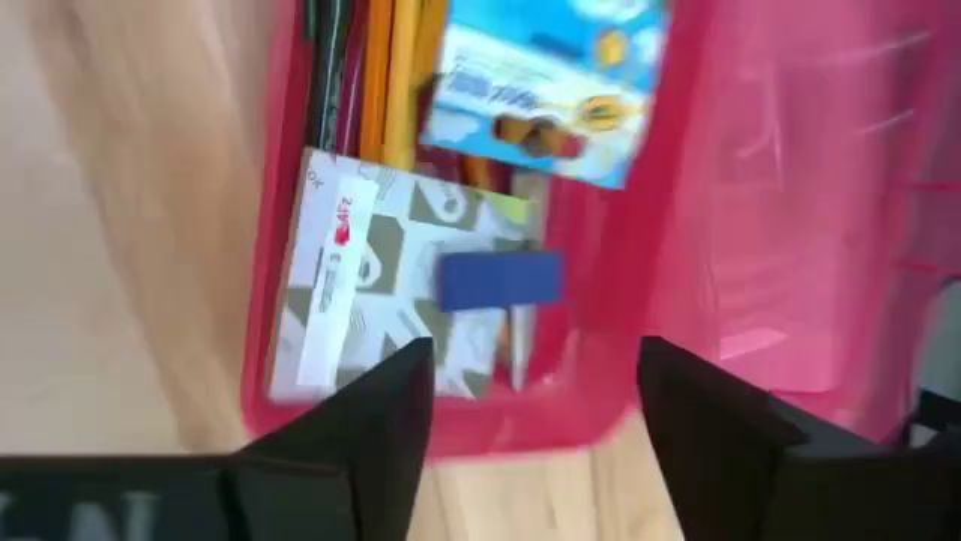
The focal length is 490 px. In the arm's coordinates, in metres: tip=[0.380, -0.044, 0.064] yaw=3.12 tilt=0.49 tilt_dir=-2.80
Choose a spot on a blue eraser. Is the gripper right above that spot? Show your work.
Blue eraser: pixel (485, 278)
Spot straight below the gripper: (446, 303)
Gap right in the picture ≈ 0.014 m
Gap up in the picture ≈ 0.007 m
Picture right, in the arm's axes = (cos(yaw), sin(yaw)) = (cos(3.12), sin(3.12)) = (-1.000, 0.022)
Picture up, in the arm's axes = (-sin(yaw), cos(yaw)) = (-0.022, -1.000)
Move = gap right × picture right + gap up × picture up = 0.014 × (-1.000, 0.022) + 0.007 × (-0.022, -1.000) = (-0.014, -0.007) m
New position = tip + move = (0.380, -0.044) + (-0.014, -0.007) = (0.366, -0.051) m
Length of the move = √((-0.014)² + (-0.007)²) = 0.016 m
Lined up (within 0.02 m)? 0.016 < 0.02, so yes
